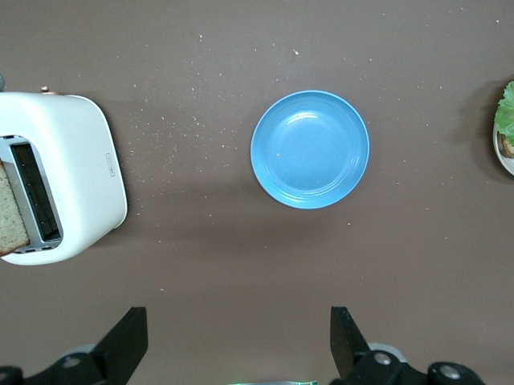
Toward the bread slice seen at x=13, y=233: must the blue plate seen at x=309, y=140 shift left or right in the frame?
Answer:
left
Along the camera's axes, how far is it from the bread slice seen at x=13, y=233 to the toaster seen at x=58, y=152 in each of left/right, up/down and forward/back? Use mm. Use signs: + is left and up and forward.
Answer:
[-56, 99, 0]
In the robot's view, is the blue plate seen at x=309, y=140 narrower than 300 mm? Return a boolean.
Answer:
true
